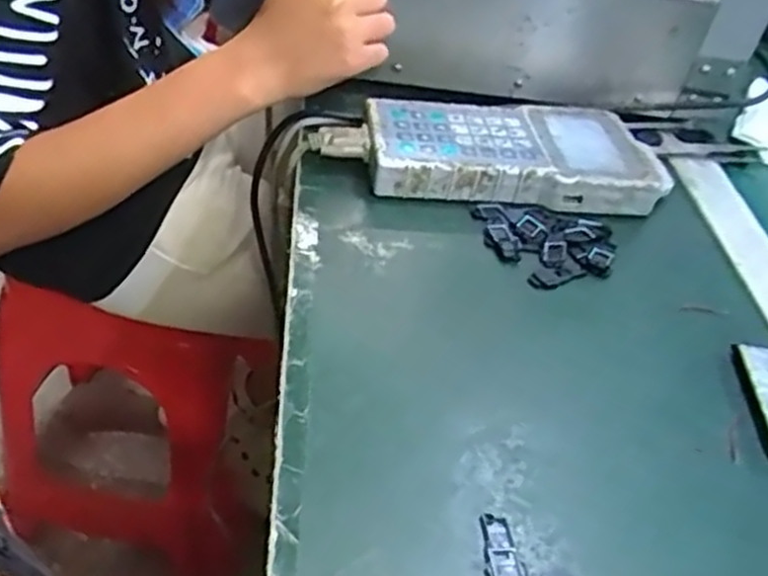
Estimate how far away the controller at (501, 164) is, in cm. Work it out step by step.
Edges: (369, 151), (666, 167)
Physical size ≈ 21.9 cm
Size in the image = √((666 − 369)² + (167 − 151)²) = 297 px
Focal length ≈ 780 px
Distance from the camera = focal length × physical size / size in the image = 780 × 21.9 / 297 = 57.5 cm
